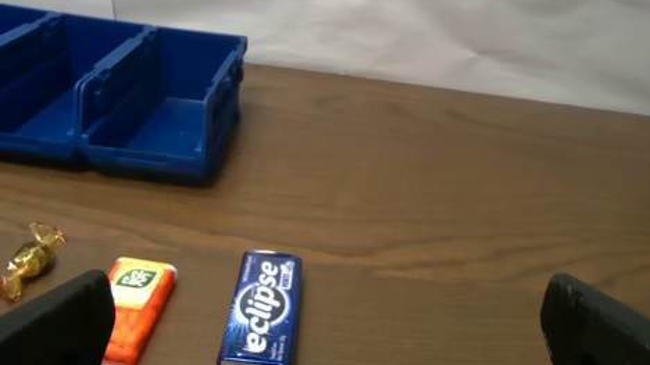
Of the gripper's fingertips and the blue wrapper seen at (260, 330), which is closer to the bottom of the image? The blue wrapper seen at (260, 330) is nearer the bottom of the image than the gripper's fingertips.
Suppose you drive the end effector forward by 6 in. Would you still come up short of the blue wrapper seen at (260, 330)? Nope.
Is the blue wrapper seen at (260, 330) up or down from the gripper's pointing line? You'd move down.
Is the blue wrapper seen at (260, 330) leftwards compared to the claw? Yep.
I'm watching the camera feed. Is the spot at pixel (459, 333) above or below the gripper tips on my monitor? In the picture, the spot at pixel (459, 333) is below the gripper tips.
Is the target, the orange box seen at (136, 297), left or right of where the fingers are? It's left for the orange box seen at (136, 297).
